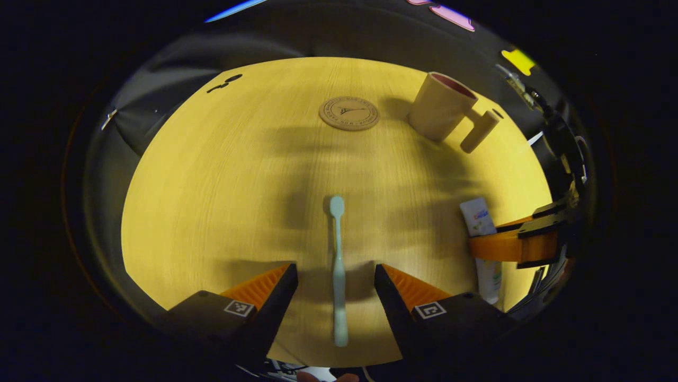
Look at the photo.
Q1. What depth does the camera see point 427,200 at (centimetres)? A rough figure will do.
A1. The camera is 18 cm from point 427,200.

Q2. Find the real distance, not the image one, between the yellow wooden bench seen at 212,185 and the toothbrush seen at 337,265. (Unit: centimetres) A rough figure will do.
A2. 18 cm or so.

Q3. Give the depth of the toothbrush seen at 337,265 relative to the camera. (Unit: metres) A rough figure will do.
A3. Somewhere near 0.14 m.

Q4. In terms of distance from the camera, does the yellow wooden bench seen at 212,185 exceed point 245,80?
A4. no

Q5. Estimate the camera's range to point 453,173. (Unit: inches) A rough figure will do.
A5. Around 8 in.

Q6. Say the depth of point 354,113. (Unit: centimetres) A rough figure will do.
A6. 23 cm from the camera.

